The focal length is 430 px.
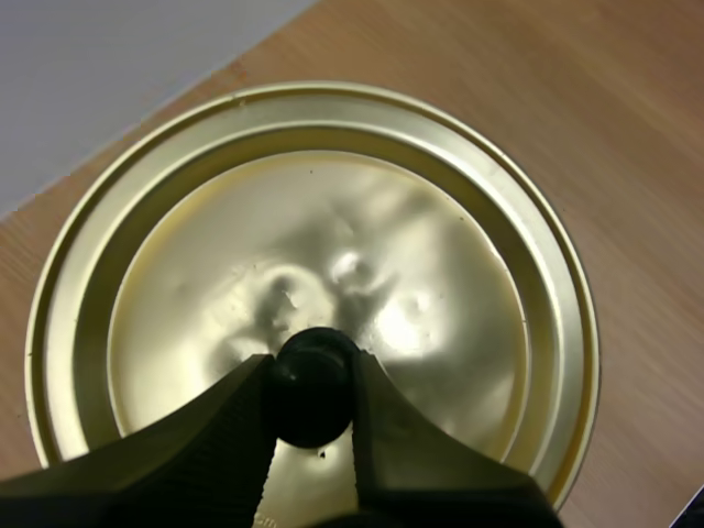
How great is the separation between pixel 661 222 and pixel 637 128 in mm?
80

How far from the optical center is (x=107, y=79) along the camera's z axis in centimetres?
33.9

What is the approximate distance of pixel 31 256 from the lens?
30.3cm

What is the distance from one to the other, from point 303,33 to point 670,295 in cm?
34.8

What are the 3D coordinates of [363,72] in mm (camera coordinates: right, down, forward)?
(3, -155, 345)

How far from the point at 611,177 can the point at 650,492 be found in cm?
21.8

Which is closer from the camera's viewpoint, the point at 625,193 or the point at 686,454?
the point at 686,454

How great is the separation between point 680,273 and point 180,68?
0.41 meters

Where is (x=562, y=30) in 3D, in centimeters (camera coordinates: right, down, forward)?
(17.2, -19.8, 35.9)

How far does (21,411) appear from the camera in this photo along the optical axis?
0.28 m

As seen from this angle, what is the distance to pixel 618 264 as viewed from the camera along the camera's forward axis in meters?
0.31

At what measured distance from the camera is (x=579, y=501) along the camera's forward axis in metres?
0.27

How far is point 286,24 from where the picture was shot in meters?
0.36

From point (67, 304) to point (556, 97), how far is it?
357mm

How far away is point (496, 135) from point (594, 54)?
0.389ft

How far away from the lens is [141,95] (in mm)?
334

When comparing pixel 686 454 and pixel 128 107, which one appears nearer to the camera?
pixel 686 454

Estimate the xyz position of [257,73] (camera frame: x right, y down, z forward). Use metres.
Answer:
(-0.082, -0.154, 0.344)

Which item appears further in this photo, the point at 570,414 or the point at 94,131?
the point at 94,131

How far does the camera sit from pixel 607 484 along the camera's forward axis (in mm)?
270

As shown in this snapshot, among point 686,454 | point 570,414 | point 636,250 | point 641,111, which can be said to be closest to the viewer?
point 570,414

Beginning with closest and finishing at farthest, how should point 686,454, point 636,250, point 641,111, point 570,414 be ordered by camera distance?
point 570,414
point 686,454
point 636,250
point 641,111

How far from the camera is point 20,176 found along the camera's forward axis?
12.21 inches
